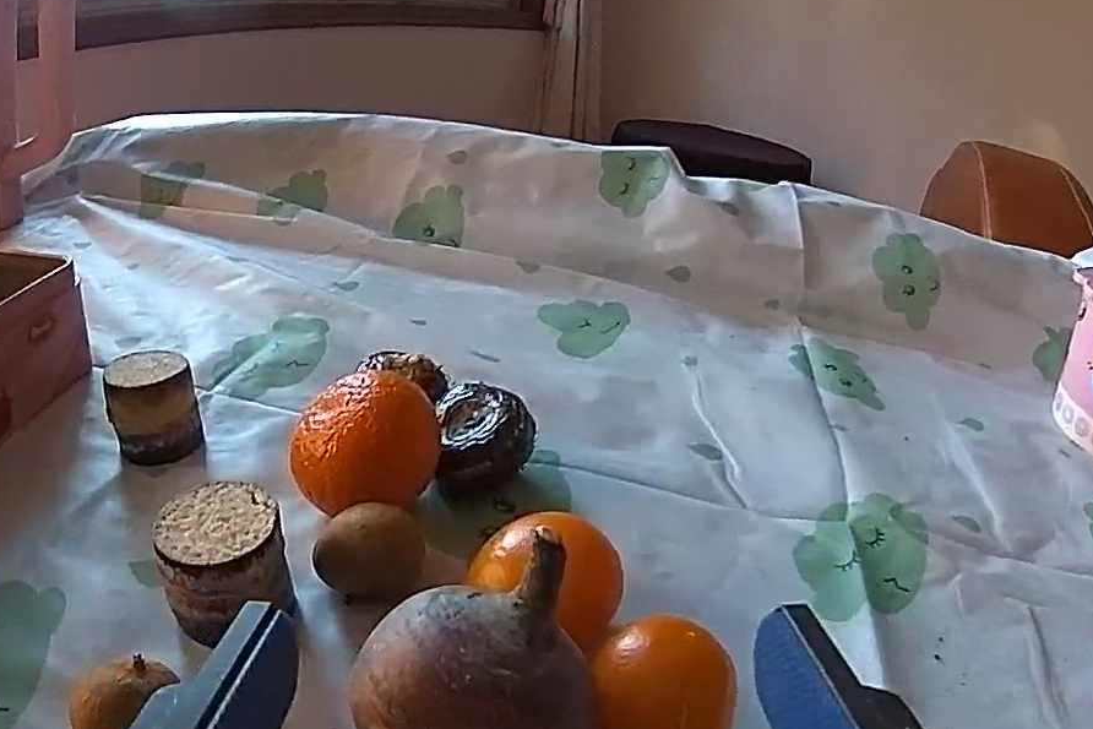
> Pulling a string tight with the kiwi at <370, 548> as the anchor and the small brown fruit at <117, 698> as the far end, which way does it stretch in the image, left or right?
left
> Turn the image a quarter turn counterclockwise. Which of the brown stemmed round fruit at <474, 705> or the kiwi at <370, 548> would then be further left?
the kiwi
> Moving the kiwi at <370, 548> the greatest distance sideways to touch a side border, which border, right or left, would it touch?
right
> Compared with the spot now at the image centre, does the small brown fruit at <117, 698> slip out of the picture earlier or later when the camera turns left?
later
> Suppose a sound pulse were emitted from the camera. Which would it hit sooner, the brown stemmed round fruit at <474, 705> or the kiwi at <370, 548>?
the brown stemmed round fruit
